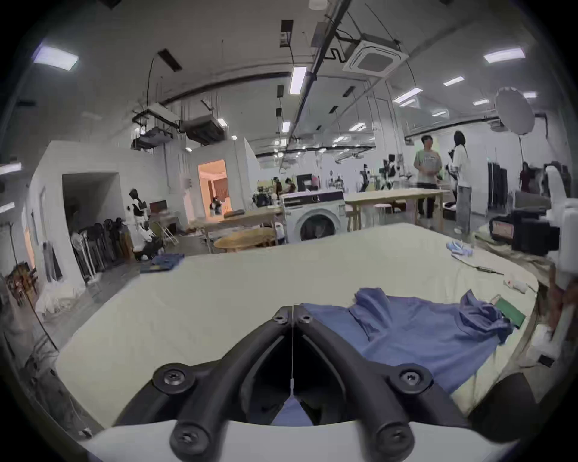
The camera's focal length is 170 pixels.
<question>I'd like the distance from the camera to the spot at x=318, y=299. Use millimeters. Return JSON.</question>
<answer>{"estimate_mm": 528}</answer>
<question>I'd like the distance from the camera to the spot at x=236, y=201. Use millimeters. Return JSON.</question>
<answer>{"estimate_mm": 6160}</answer>
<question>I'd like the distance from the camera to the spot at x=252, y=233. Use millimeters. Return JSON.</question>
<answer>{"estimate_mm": 2068}</answer>
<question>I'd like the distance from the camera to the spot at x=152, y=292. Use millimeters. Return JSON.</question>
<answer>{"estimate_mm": 611}</answer>
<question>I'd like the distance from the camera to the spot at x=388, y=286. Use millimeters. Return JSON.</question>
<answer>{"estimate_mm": 515}</answer>
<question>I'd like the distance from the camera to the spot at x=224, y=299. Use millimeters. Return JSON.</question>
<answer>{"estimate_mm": 572}</answer>
